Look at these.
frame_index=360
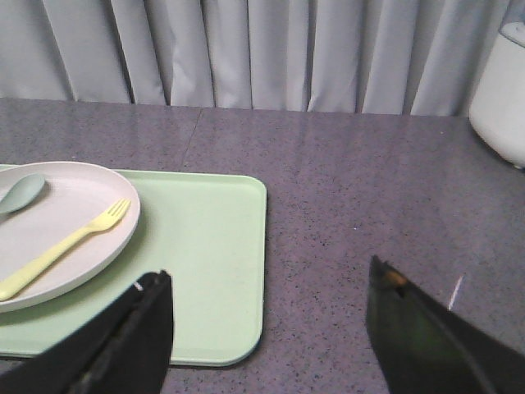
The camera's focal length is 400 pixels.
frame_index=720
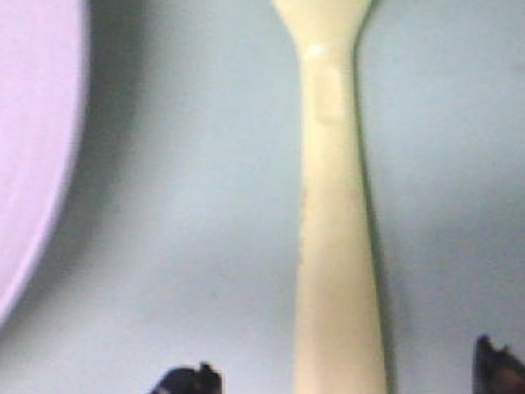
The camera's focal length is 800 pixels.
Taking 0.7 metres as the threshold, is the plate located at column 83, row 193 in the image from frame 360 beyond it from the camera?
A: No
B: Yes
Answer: A
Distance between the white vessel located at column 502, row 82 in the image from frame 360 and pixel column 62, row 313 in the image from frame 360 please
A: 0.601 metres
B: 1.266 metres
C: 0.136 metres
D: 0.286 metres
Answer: A
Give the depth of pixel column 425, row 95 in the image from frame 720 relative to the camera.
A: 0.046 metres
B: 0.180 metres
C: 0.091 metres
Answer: B
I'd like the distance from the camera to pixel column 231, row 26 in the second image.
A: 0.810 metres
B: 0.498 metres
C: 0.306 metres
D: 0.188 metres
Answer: D
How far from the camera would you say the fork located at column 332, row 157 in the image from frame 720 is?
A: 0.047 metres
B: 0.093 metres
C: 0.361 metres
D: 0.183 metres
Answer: D
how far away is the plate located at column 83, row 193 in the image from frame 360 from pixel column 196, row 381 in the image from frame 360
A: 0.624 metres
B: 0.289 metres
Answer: B
